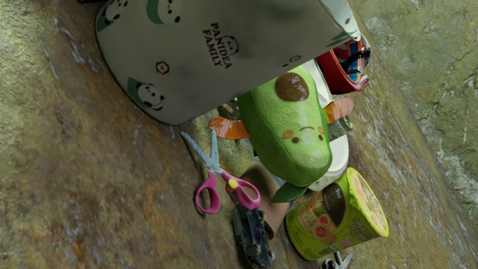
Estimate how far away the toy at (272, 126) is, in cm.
85.2
